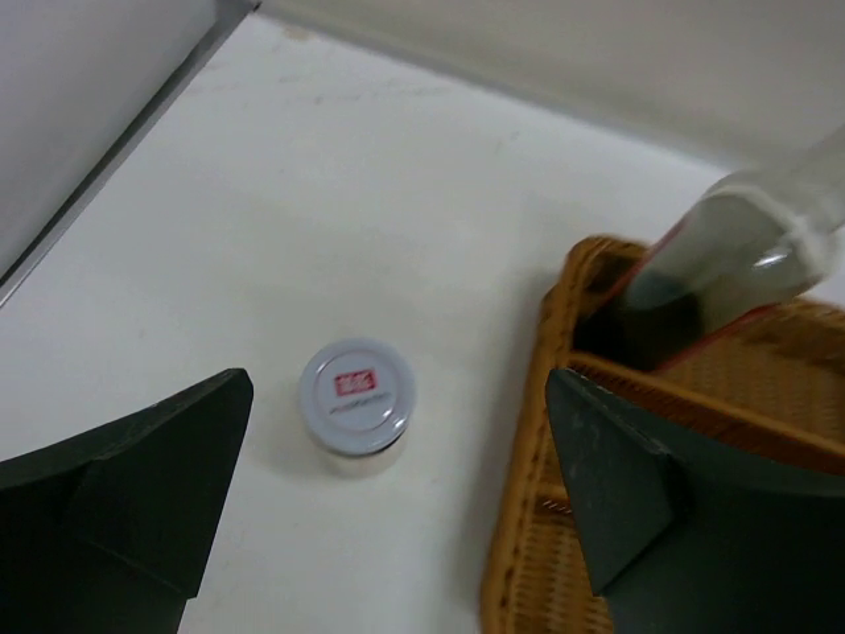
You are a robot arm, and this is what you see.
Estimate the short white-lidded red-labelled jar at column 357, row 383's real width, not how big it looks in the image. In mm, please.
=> 57 mm
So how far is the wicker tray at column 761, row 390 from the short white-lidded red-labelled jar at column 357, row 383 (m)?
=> 0.316 m
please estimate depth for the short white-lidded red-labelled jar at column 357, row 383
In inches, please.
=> 10.7 in
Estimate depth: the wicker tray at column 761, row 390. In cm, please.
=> 38.7 cm
